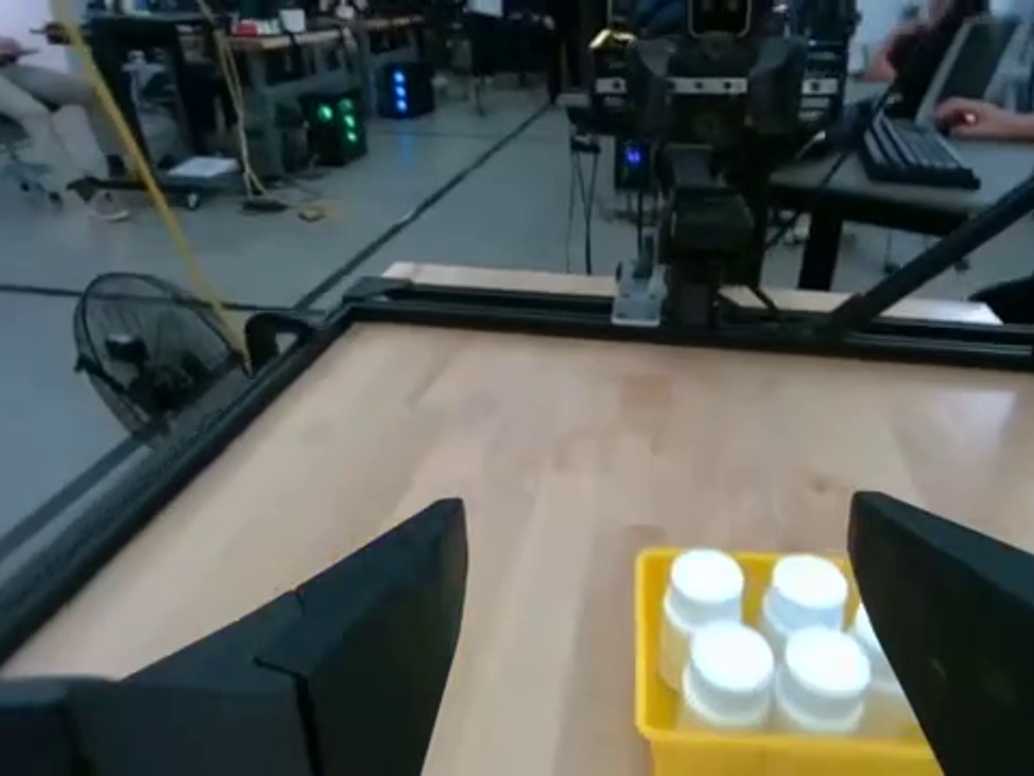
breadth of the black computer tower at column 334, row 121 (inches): 14
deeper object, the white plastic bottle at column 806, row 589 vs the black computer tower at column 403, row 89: black computer tower
